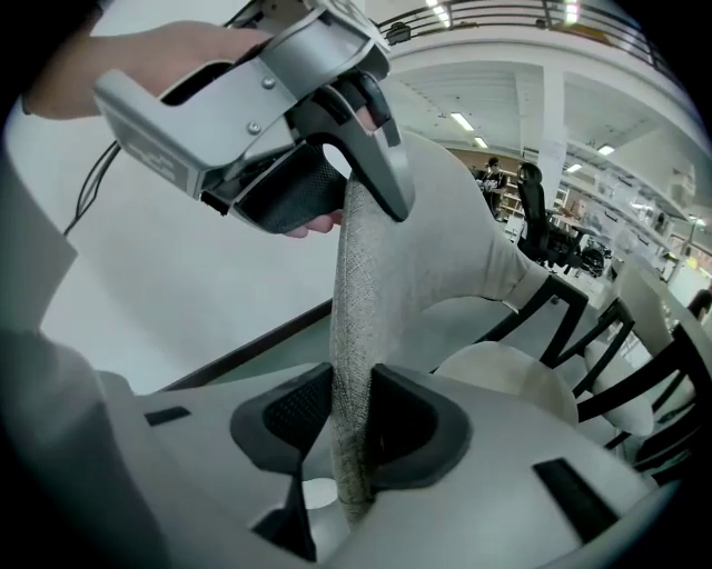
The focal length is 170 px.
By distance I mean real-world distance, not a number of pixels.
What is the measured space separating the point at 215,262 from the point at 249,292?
0.19m

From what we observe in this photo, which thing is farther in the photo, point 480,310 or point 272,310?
point 480,310

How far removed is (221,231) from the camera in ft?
1.54

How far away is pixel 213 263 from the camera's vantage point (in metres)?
0.49

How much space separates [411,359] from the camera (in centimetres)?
75.4

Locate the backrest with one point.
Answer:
[356, 335]

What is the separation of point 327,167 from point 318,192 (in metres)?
0.02

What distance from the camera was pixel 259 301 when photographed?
0.68 m

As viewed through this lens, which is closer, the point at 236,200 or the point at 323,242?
the point at 236,200

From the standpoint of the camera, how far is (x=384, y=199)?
0.12 m

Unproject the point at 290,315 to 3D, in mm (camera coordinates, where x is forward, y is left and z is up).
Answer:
(825, 334, -163)

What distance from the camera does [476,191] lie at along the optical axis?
199mm

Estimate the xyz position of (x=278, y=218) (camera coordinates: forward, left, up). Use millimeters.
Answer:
(111, 56, 47)

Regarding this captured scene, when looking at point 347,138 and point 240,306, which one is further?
point 240,306

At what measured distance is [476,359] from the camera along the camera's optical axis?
30.5cm

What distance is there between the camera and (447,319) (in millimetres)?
957

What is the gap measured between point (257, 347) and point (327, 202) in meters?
0.87

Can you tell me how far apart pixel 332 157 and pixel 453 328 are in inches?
42.56
